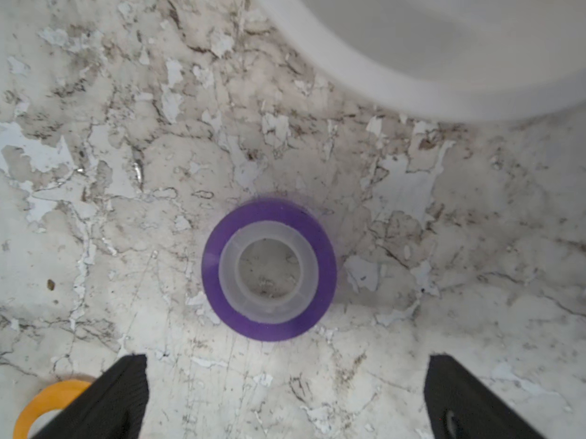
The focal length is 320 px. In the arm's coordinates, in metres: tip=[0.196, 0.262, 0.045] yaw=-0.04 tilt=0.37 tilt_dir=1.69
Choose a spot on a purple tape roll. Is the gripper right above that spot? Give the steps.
Purple tape roll: pixel (270, 270)
Where the gripper would land: (284, 324)
Gap right in the image ~ -0.007 m
Gap up in the image ~ 0.018 m
Image right, in the arm's axes = (cos(yaw), sin(yaw)) = (cos(-0.04), sin(-0.04)) = (0.999, -0.040)
Image up, in the arm's axes = (-sin(yaw), cos(yaw)) = (0.040, 0.999)
Move = gap right * image right + gap up * image up = -0.007 * (0.999, -0.040) + 0.018 * (0.040, 0.999) = (-0.006, 0.018) m
Target = tip + move = (0.196, 0.262) + (-0.006, 0.018) = (0.190, 0.280) m
Length of the move = sqrt((-0.006)**2 + 0.018**2) = 0.019 m
Lined up (within 0.02 m)? 0.019 < 0.02, so yes
